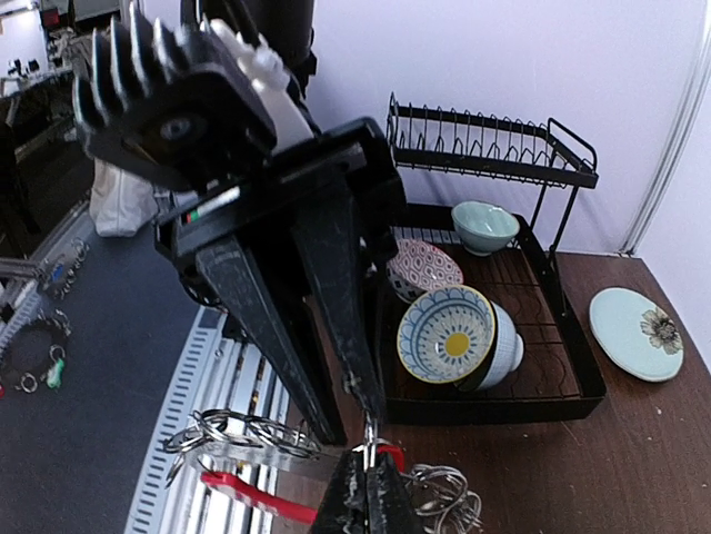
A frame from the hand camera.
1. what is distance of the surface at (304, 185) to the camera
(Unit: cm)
13.1
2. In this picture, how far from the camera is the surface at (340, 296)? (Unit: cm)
12.0
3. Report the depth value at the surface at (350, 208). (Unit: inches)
5.0
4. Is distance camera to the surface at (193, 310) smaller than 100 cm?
yes
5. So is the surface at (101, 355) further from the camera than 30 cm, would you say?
yes
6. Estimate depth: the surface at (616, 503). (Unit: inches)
12.3
